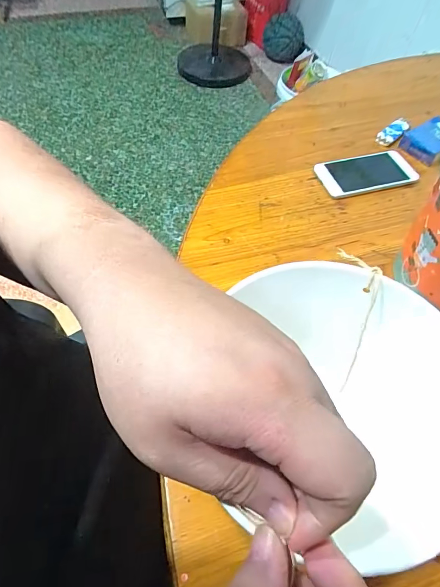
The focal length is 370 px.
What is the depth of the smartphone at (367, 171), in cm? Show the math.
Edges: (320, 183), (409, 164)
Real span across the view ≈ 12.2 cm
Span in pixels = √((409 - 320)² + (183 - 164)²) = 91 px
Distance from the camera = focal length · real span / span in pixels = 370 · 12.2 / 91 = 49.6 cm
